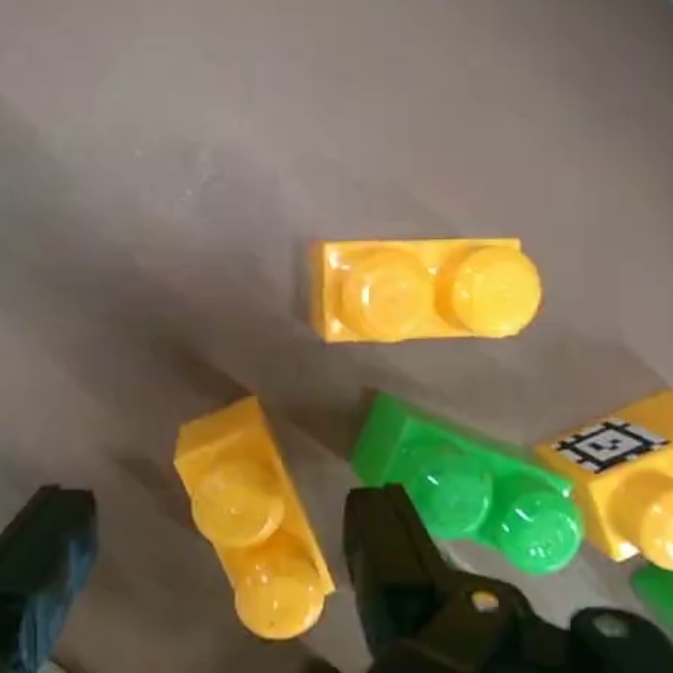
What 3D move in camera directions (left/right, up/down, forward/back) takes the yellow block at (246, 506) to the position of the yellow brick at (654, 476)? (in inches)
right by 5 / up by 0 / forward by 1
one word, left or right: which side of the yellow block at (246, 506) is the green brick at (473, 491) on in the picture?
right
